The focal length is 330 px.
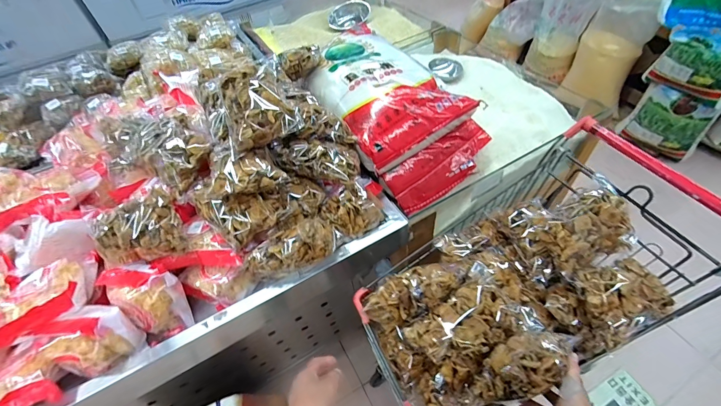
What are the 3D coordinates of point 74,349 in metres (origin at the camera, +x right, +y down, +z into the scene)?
(-0.533, 0.273, 0.609)

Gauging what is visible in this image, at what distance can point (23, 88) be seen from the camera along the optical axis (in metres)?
0.94

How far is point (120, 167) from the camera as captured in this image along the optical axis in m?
0.77

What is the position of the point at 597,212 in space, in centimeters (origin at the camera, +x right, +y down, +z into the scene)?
(47.0, 2.0, 64.7)

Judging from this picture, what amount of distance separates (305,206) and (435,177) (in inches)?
14.94

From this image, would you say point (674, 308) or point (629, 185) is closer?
point (674, 308)

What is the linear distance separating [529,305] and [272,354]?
0.90 metres

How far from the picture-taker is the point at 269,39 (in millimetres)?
1450

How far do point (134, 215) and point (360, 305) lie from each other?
508 millimetres

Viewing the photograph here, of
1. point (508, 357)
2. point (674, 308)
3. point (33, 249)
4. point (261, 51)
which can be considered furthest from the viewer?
point (261, 51)

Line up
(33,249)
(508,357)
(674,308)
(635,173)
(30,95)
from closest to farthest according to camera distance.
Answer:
(508,357) < (674,308) < (33,249) < (635,173) < (30,95)

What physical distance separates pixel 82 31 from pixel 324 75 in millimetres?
2153

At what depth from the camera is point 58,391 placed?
609 mm

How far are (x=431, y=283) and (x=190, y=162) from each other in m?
0.56

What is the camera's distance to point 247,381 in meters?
1.15

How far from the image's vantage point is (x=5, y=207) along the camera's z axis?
0.72 m

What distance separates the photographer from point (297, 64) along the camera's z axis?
0.89m

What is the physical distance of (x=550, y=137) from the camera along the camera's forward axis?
1.04m

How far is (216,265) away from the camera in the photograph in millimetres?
726

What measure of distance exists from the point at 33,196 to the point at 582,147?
1628 mm

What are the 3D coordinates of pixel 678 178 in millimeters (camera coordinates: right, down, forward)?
(688, -53, 706)

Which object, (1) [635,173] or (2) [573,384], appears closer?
(2) [573,384]

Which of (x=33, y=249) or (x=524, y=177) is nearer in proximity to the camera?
(x=33, y=249)
